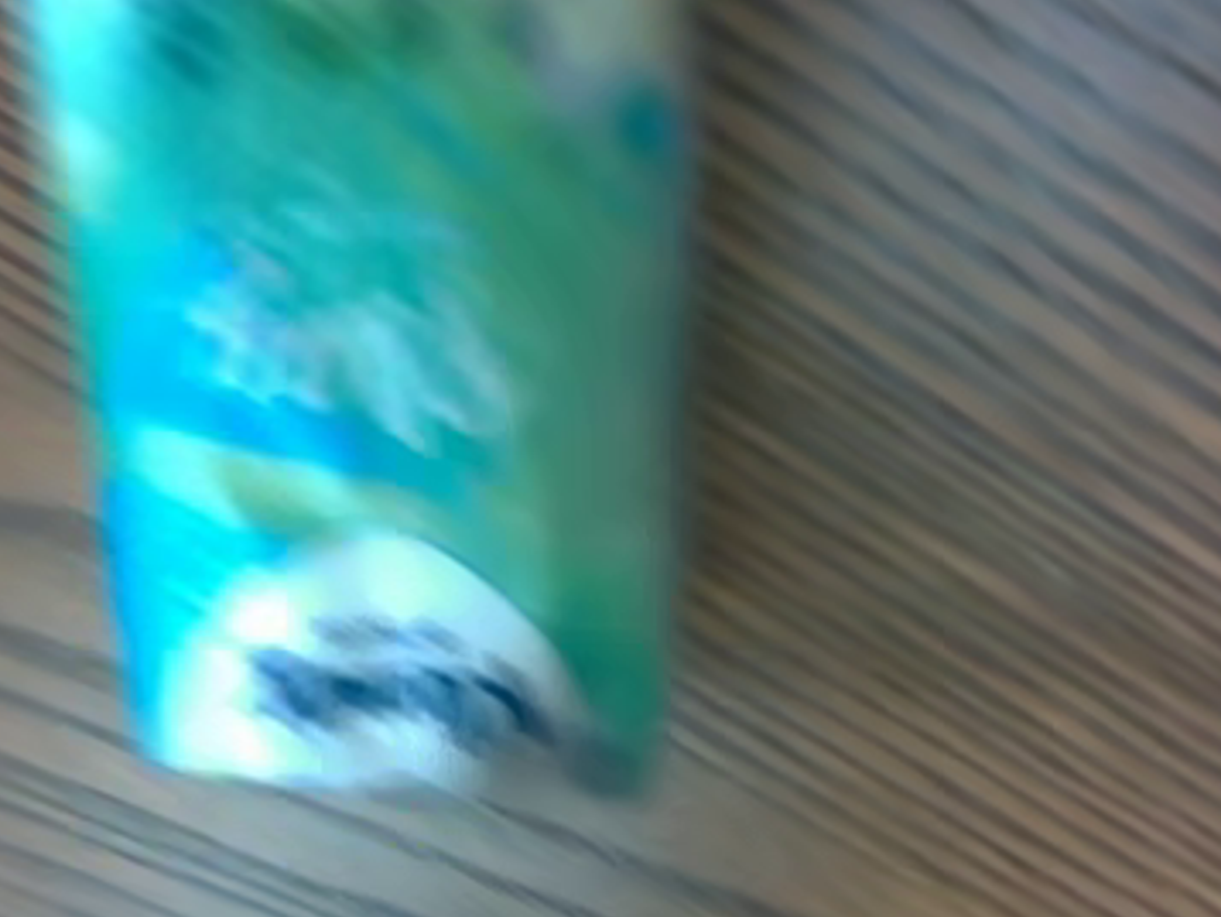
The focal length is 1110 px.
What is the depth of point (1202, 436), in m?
0.107
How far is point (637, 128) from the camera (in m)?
0.079
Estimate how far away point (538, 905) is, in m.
0.139
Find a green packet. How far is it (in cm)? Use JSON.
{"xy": [374, 169], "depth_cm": 7.9}
